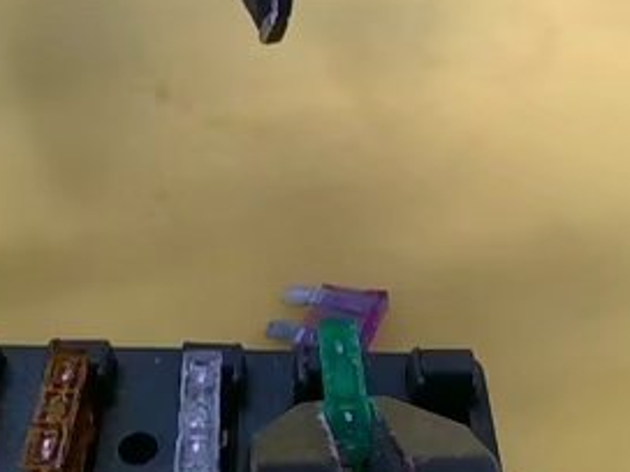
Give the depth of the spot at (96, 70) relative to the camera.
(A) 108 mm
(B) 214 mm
B

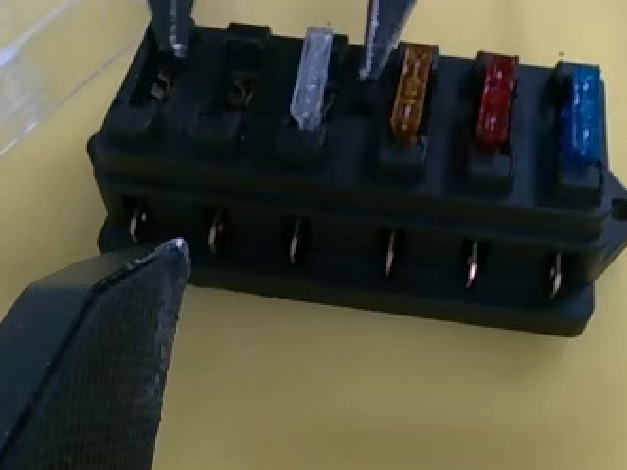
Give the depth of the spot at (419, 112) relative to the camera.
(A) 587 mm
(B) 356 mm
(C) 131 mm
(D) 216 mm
C

